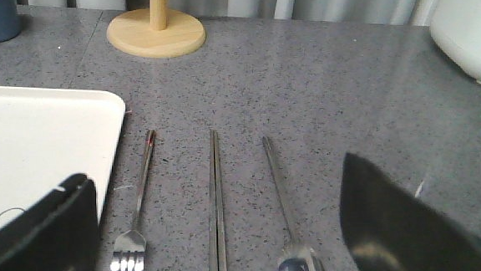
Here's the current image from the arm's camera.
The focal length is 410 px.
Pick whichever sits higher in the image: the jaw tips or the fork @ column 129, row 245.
the jaw tips
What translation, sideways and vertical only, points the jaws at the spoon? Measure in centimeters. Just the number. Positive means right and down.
+6.3, +17.3
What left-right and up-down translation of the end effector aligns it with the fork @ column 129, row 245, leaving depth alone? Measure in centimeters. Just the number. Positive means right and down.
-6.9, +15.4
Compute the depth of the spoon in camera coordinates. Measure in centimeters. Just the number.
31.8
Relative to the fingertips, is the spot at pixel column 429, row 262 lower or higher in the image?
lower
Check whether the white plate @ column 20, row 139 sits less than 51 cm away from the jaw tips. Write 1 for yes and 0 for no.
1
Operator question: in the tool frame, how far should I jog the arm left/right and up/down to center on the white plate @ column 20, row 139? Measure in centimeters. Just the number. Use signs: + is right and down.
-20.1, +12.6
